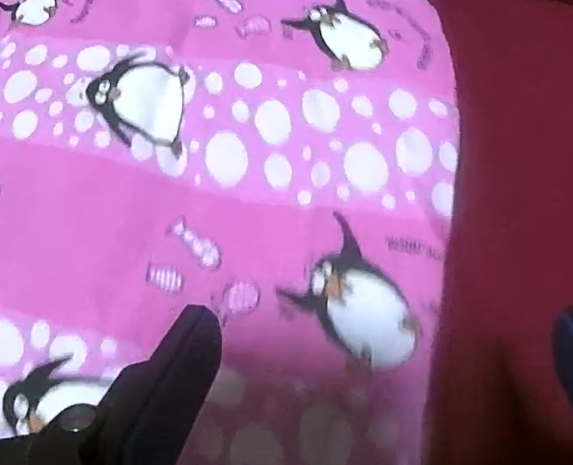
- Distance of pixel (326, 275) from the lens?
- 19.1 centimetres
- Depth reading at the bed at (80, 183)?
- 19.6 centimetres
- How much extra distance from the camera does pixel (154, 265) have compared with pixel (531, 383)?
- 3.9 centimetres
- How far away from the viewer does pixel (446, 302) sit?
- 17.5 centimetres
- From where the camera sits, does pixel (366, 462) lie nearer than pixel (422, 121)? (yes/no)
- yes
